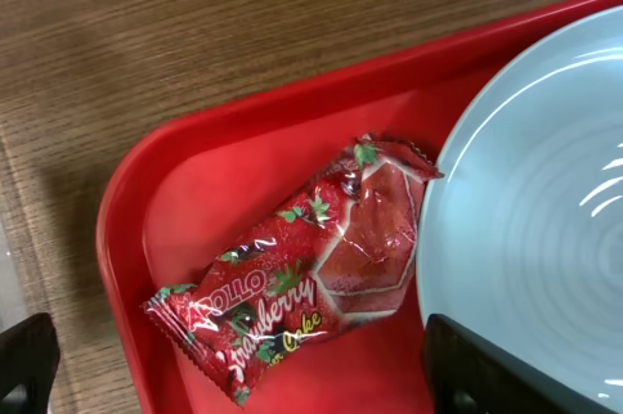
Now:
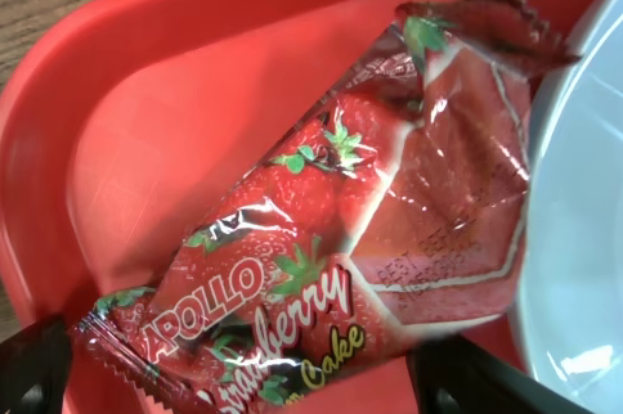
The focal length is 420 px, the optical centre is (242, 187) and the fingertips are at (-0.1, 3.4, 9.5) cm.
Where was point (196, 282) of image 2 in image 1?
[224, 281]
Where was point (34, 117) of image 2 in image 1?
[128, 185]
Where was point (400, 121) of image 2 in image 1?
[349, 198]
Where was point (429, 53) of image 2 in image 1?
[365, 164]
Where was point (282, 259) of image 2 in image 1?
[277, 272]
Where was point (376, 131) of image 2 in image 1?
[337, 203]
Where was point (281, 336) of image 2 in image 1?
[273, 316]
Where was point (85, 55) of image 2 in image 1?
[162, 149]
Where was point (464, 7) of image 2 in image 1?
[384, 143]
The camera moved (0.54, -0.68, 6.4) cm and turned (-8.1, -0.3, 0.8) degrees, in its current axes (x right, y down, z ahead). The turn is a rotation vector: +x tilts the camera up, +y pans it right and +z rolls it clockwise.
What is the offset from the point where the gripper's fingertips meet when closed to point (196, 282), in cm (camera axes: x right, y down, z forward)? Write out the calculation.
In image 1: (224, 281)
Lens distortion: small
Corrected for the turn = (224, 281) rotated by (8.1, 0.3, -0.8) degrees = (227, 220)
Parallax in y = 220 − 282 = -62 px
Pixels from centre = 220 − 187 = 33 px
Depth = (focal length × move down − pixels from centre × move ahead) / parallax = (420 × (-0.68) − 33 × 6.4) / (-62) = (-285.6 − 211.2) / (-62) = -496.8 / (-62) = 8.0 cm
Right of the camera = (x − centre x) × depth / focal length = (196 − 242) × 8.0 / 420 = -0.9 cm
Down from the camera = (y − centre y) × depth / focal length = (282 − 187) × 8.0 / 420 = 1.8 cm
Offset = (right, down, depth) − fingertips = (-0.9, 1.8, 8.0) − (-0.1, 3.4, 9.5) = (-0.8, -1.6, -1.5) cm
Between the fingers? no
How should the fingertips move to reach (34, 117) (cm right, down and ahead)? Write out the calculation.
In image 1: (128, 185)
Lens distortion: small
Corrected for the turn = (128, 185) rotated by (8.1, 0.3, -0.8) degrees = (129, 127)
Parallax in x = 129 − 34 = 95 px
Pixels from centre = 129 − 242 = -113 px
Depth = (focal length × move right − pixels from centre × move ahead) / parallax = (420 × 0.54 − (-113) × 6.4) / 95 = (226.8 − (-723.2)) / 95 = 950 / 95 = 10.0 cm
Right of the camera = (x − centre x) × depth / focal length = (34 − 242) × 10.0 / 420 = -5.0 cm
Down from the camera = (y − centre y) × depth / focal length = (117 − 187) × 10.0 / 420 = -1.7 cm
Offset = (right, down, depth) − fingertips = (-5.0, -1.7, 10.0) − (-0.1, 3.4, 9.5) = (-4.9, -5.1, 0.5) cm
Between the fingers? no
